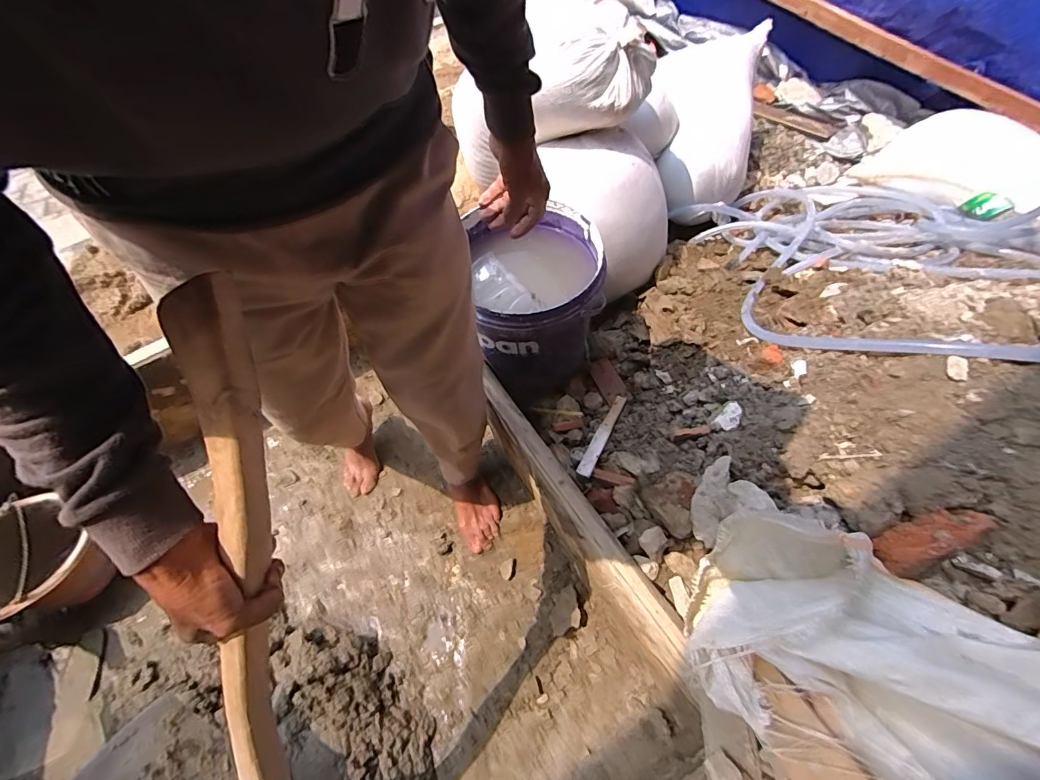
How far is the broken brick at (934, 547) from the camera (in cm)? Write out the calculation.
Endpoints: (889, 571), (985, 513)
Physical span ≈ 12.6 cm
Span in the image = √((985 − 889)² + (571 − 513)²) = 112 px
Focal length ≈ 440 px
Depth = focal length × physical span / span in the image = 440 × 12.6 / 112 = 49.5 cm
